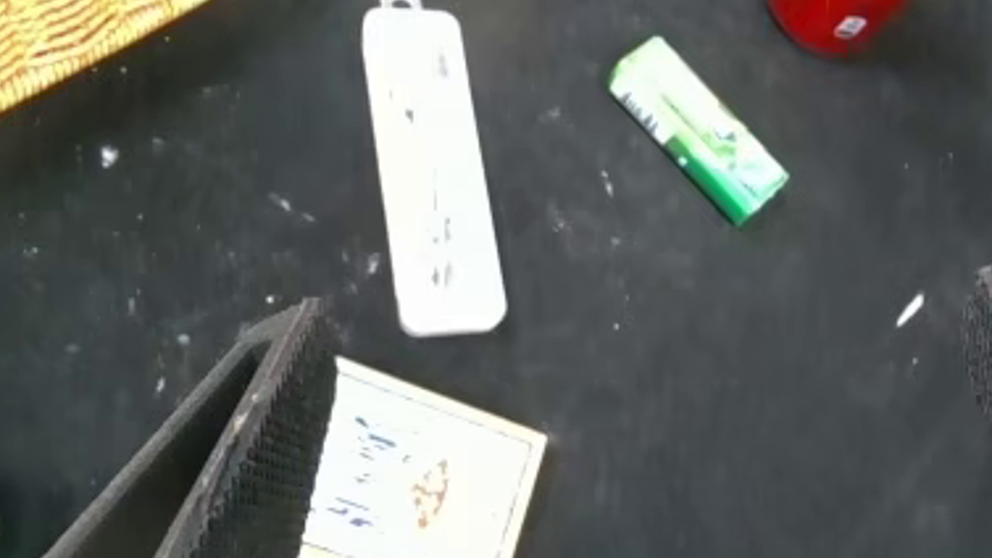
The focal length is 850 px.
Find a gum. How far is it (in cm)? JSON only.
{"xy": [703, 130], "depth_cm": 34.5}
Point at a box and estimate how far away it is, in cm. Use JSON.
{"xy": [422, 485], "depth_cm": 26.2}
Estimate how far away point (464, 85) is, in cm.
32.0
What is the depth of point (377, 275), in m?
0.296
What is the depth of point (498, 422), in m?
0.278
